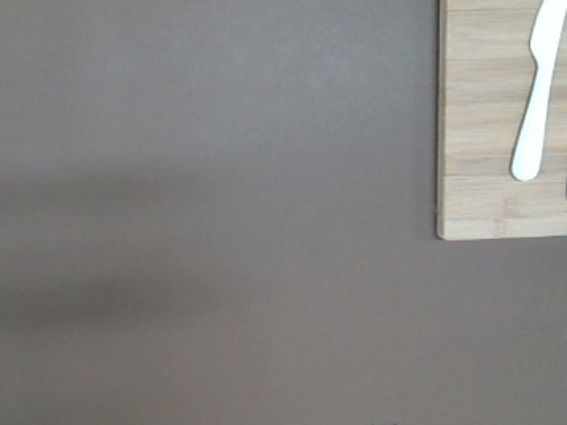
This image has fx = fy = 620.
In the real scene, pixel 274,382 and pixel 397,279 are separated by 14.1 cm, point to point.
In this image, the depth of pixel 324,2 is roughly 50.1 cm.
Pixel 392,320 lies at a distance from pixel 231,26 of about 28.7 cm.
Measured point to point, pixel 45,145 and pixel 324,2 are 25.5 cm apart.
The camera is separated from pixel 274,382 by 54.9 cm.
